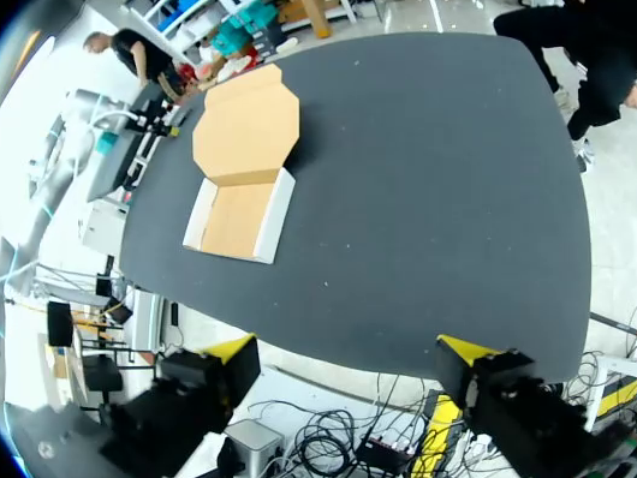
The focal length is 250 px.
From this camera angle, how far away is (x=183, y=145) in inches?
26.18

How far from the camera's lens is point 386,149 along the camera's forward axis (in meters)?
0.35

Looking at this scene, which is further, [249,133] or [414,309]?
[249,133]

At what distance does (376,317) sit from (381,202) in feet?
0.50

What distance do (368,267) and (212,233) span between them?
0.31 meters

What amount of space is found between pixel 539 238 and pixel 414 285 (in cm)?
17.9

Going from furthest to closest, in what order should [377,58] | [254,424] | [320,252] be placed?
[254,424]
[377,58]
[320,252]

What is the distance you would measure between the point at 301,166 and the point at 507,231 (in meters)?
0.33

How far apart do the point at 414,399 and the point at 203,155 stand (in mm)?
1065

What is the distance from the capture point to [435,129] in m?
0.33

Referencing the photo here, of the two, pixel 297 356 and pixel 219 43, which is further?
pixel 219 43

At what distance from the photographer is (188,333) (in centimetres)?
147.8

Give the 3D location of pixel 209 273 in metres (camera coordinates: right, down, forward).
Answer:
(-0.205, 0.063, 0.438)

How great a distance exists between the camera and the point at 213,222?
47.0cm

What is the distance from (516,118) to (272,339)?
51.4cm

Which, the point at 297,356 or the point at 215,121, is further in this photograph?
the point at 297,356

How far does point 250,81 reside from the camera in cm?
36.1

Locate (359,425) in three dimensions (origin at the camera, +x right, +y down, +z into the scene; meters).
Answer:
(0.145, 0.749, 0.797)

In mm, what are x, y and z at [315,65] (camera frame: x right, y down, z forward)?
(-19, -423, 510)

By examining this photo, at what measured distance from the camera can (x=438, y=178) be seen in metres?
0.31

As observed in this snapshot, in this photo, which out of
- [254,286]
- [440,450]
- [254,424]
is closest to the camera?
[254,286]

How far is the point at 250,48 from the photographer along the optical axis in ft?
7.16

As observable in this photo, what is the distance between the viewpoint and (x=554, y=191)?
0.738ft
